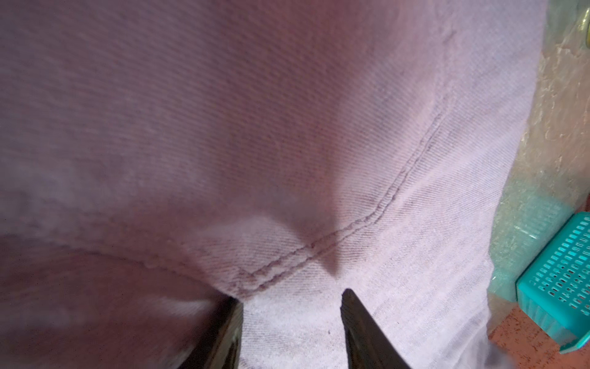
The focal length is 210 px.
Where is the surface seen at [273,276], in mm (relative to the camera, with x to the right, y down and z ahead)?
(-9, 40, 95)

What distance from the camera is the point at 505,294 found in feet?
1.490

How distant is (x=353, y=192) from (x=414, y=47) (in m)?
0.058

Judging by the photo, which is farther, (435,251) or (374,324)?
(435,251)

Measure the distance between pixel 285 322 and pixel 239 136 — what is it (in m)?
0.099

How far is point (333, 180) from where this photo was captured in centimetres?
9.2

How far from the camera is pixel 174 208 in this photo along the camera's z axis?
0.210ft

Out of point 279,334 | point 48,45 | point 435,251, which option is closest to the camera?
point 48,45

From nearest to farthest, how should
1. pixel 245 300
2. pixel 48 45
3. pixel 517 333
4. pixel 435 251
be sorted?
1. pixel 48 45
2. pixel 245 300
3. pixel 435 251
4. pixel 517 333

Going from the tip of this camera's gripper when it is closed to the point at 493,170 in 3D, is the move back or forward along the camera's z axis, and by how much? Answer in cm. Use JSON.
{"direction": "forward", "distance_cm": 5.4}

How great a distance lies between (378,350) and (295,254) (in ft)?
0.150

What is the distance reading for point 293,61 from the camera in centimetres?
6.4

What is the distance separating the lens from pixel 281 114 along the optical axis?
0.228ft

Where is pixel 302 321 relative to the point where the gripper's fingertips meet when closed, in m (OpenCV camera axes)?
(0.006, 0.024, 0.027)

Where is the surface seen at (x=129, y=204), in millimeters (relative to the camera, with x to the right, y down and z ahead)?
(-46, 6, 58)

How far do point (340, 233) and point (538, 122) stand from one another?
0.188 meters

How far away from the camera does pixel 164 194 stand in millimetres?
61

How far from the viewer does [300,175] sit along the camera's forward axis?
83mm

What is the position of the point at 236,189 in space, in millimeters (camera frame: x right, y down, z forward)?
(-19, 2, 71)

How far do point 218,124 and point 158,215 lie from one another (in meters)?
0.032

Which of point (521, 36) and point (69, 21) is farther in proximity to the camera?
point (521, 36)

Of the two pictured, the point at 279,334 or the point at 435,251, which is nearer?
the point at 279,334

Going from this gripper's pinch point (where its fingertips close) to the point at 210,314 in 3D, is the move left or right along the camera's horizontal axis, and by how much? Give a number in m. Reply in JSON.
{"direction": "left", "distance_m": 0.034}

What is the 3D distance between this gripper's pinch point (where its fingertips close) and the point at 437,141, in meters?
0.097

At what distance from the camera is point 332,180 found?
3.59 inches

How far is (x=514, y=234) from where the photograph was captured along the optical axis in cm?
27.7
